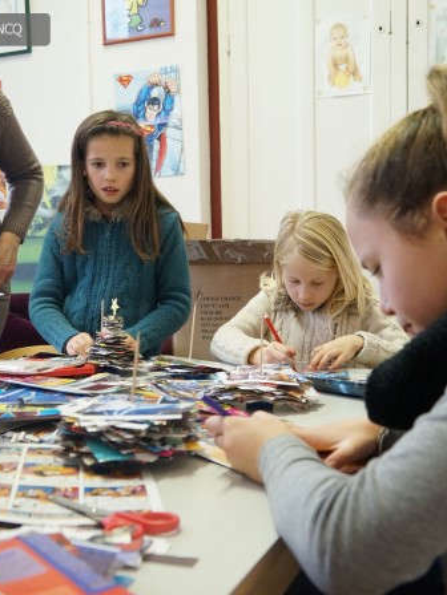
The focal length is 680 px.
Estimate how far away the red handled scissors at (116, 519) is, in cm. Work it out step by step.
Edges: (49, 500), (179, 519)
Physical size parallel to the image plane ~ 11.7 cm
Size in the image = sqrt((179 - 49)**2 + (519 - 500)**2) = 131 px
Distance = focal length * physical size / size in the image = 680 * 11.7 / 131 = 60.7 cm
